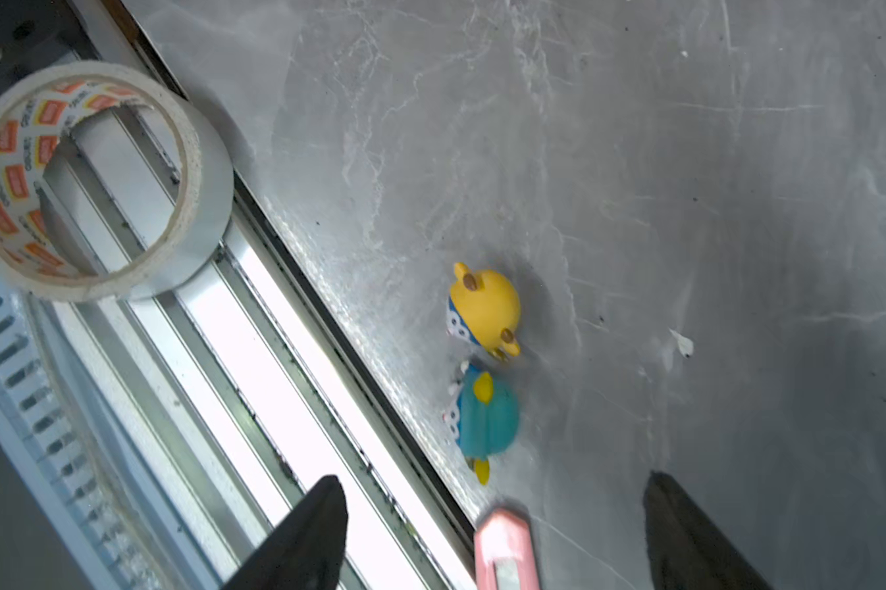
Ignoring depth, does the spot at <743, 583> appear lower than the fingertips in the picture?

Yes.

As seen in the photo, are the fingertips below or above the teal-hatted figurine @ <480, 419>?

The fingertips appear below the teal-hatted figurine @ <480, 419> in the photo.

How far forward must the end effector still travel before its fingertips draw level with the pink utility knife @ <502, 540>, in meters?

Roughly 0.054 meters ahead of the tips.

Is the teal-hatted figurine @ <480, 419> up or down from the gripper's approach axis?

It's down in the gripper's frame.

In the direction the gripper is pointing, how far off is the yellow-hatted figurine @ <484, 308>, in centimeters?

Close to 7.2 centimeters.

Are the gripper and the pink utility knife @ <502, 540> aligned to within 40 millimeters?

No.

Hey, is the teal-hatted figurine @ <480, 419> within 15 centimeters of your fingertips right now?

Yes.

